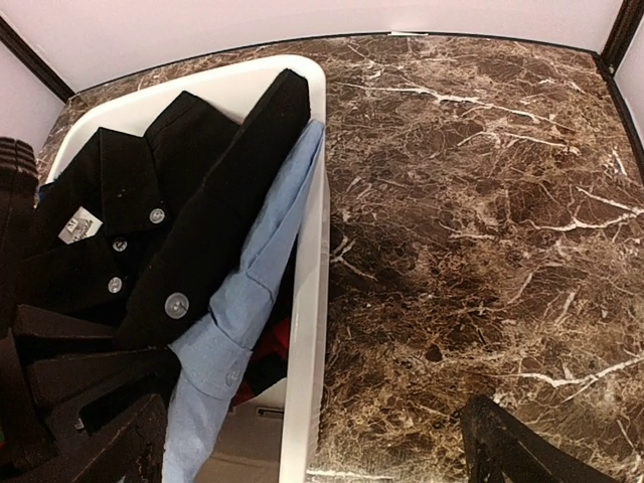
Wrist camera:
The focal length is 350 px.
quick q: point [215, 265] under 20cm from the cam? Yep
Please report the distance between the lens and point [550, 44]. (Unit: centimetres) Tell me briefly. 40.7cm.
Is point [127, 69] nearer the camera than point [154, 451], or is it the reverse? Answer in a sentence. The nearer one is point [154, 451].
When you look at this picture and think about how far things are from the camera, which would you say is nearer, point [505, 65] or point [297, 351]? Answer in a sentence. Pretty sure it's point [297, 351].
i need the depth for point [480, 158]
(Unit: centimetres) Answer in a sentence. It's 35.8cm away.
